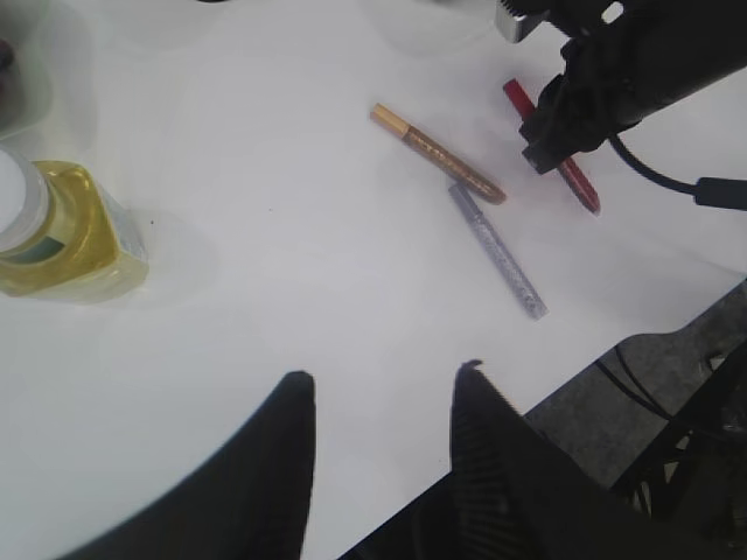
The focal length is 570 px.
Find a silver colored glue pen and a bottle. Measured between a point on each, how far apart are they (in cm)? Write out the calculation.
Silver colored glue pen: at (522, 288), depth ≈ 46.4 cm
Bottle: at (71, 245), depth ≈ 26.4 cm
Gap across the image ≈ 25.9 cm
Depth gap = 46.4 - 26.4 = 20.0 cm
Total distance = √(gap across the image² + depth gap²) = √(25.9² + 20.0²) = 32.7 cm
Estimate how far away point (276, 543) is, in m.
0.08
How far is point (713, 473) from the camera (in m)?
0.50
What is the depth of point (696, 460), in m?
0.50
